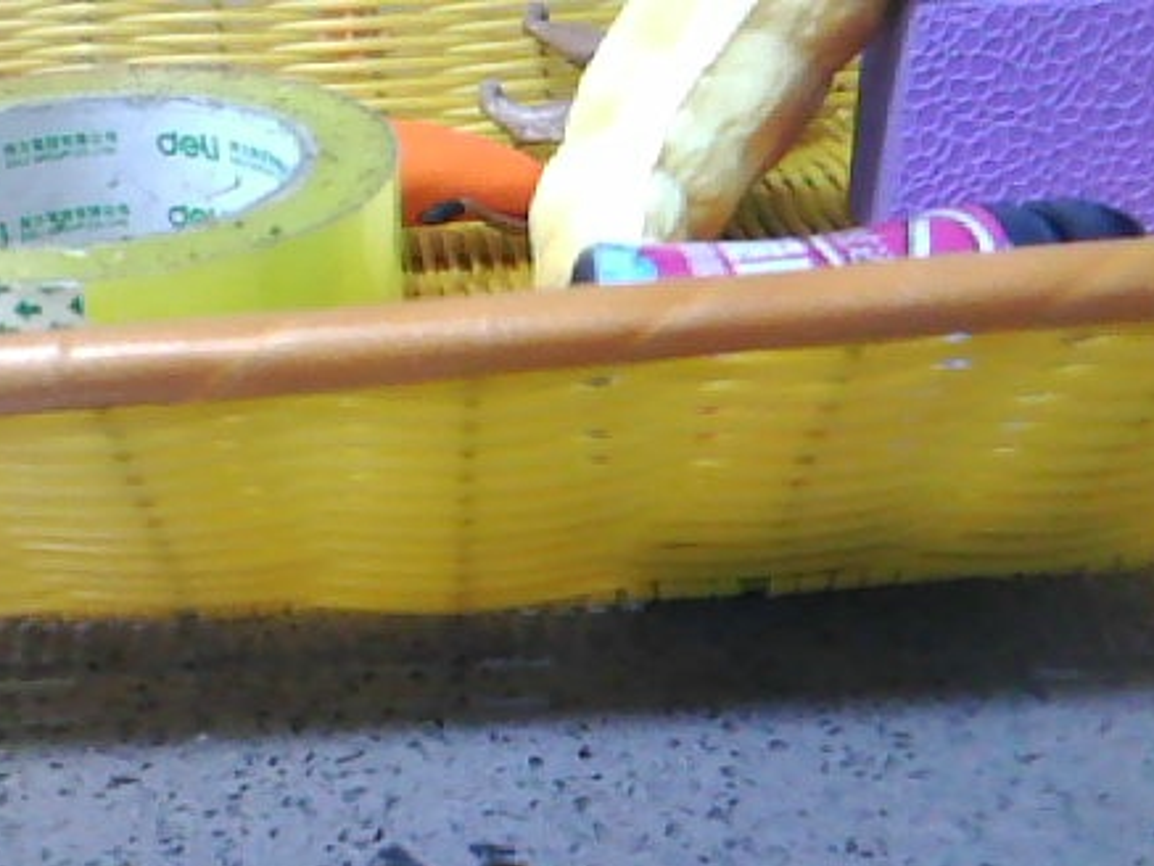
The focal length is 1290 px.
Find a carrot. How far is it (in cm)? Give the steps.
Location: (466, 172)
Opposite edges: (466, 133), (466, 220)
Span in the image = 220 − 133 = 87 px
Physical span ≈ 2.0 cm
Distance = focal length × physical span ÷ span in the image = 1290 × 2.0 ÷ 87 = 29.7 cm
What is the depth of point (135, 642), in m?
0.21
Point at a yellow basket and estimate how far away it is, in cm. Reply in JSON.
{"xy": [423, 473], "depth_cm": 16.2}
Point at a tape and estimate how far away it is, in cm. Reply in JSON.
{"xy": [72, 207], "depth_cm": 26.8}
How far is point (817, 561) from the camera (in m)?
0.19
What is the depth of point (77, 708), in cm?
20.0
